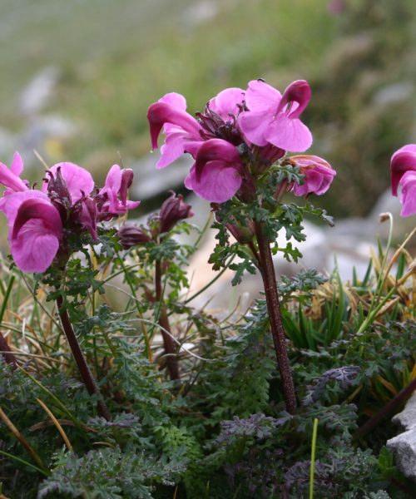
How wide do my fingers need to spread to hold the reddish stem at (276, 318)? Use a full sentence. Width-wise, the reddish stem at (276, 318) comes in at 0.4 centimeters.
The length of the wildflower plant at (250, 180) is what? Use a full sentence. The estimated length of the wildflower plant at (250, 180) is 10.3 centimeters.
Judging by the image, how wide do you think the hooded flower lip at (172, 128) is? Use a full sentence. The span of the hooded flower lip at (172, 128) from edge to edge is 1.6 centimeters.
